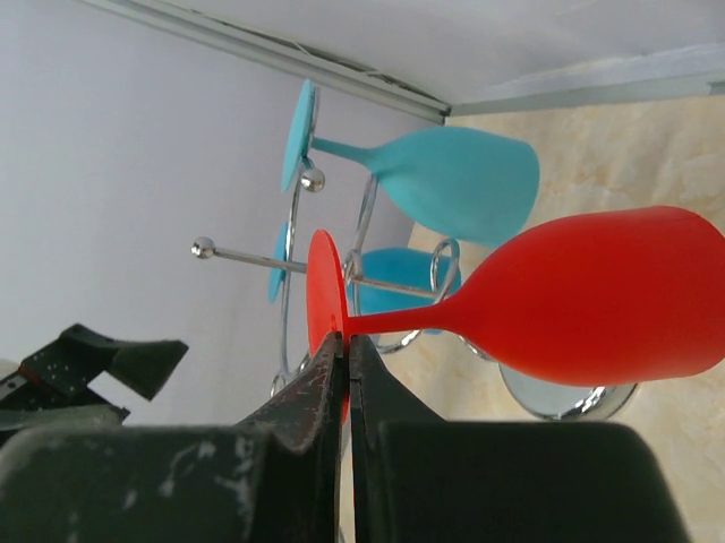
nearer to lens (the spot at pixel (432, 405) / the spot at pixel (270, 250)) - The spot at pixel (432, 405)
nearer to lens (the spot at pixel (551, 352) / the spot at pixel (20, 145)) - The spot at pixel (551, 352)
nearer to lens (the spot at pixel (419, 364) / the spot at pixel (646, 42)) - The spot at pixel (646, 42)
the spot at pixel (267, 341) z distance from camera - 78 centimetres
